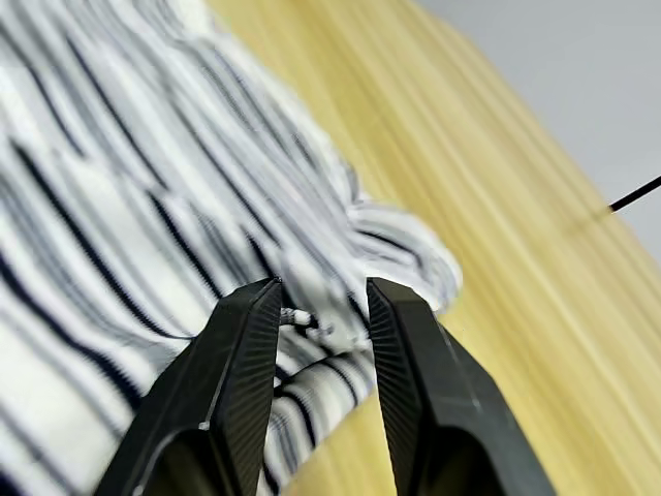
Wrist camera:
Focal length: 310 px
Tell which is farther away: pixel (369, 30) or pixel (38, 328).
pixel (369, 30)
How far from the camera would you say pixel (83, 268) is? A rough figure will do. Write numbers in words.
nine centimetres
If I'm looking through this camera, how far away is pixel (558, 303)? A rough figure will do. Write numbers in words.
twenty-six centimetres
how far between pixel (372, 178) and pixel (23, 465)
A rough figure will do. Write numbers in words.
nineteen centimetres
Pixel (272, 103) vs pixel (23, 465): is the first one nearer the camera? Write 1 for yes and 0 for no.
0
